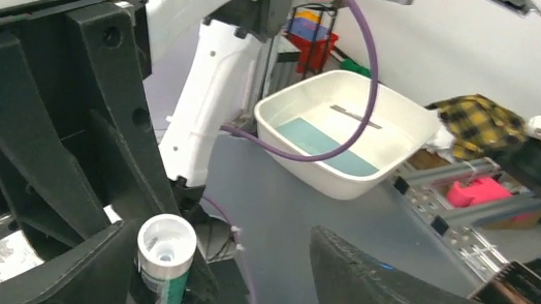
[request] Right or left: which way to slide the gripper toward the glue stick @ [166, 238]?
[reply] Confirmed: left.
